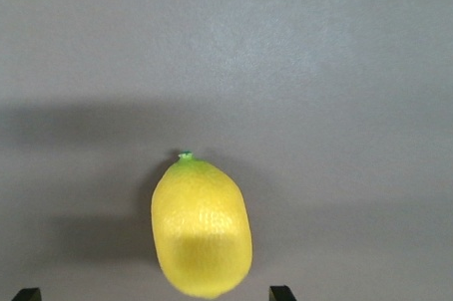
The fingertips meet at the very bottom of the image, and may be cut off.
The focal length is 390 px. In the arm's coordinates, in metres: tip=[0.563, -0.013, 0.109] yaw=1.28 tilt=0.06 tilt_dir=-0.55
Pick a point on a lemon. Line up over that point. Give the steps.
Lemon: at (198, 209)
Where the gripper would land: (163, 241)
Offset right in the picture ≈ 0.020 m
Offset up in the picture ≈ 0.018 m
Picture right, in the arm's axes = (cos(yaw), sin(yaw)) = (cos(1.28), sin(1.28)) = (0.287, 0.958)
Picture up, in the arm's axes = (-sin(yaw), cos(yaw)) = (-0.958, 0.287)
Move = offset right × picture right + offset up × picture up = 0.020 × (0.287, 0.958) + 0.018 × (-0.958, 0.287) = (-0.012, 0.024) m
Goal = tip + move = (0.563, -0.013) + (-0.012, 0.024) = (0.551, 0.011) m
Distance to move = √((-0.012)² + 0.024²) = 0.027 m
Lined up already (within 0.02 m)? 0.027 ≥ 0.02, so no
